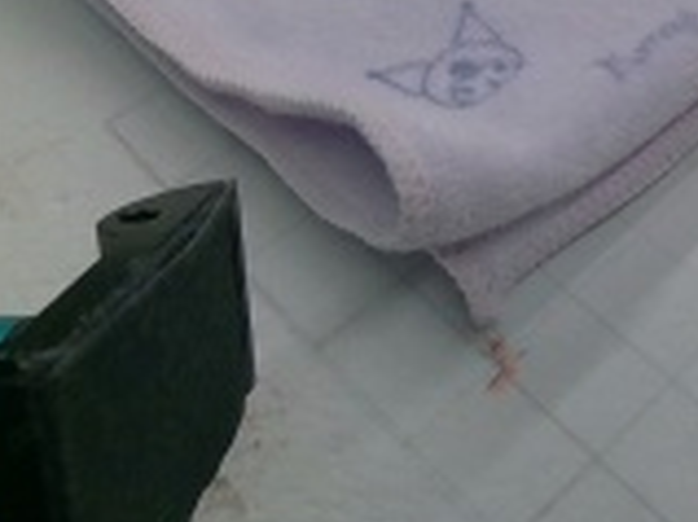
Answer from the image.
[request] what depth is the surface at (x=533, y=234) at
[reply] 17.0 cm
[request] How long would a straight line from the surface at (x=533, y=234) to the surface at (x=81, y=357) be?
[reply] 11.0 cm
[request] Need the closer of the surface at (x=612, y=107) and the surface at (x=50, y=344) to the camera.
[reply] the surface at (x=50, y=344)
[request] what depth is the surface at (x=269, y=353) at
[reply] 17.1 cm
[request] Is the surface at (x=169, y=146) at less than 30 cm from the camera?
[reply] yes
[request] Length of the straight line joining the surface at (x=269, y=353) and the surface at (x=169, y=146)?
[reply] 5.4 cm
[request] The surface at (x=81, y=357) is how far from the camera?
[reply] 7.4 cm
[request] what depth is the surface at (x=555, y=125) at
[reply] 16.7 cm
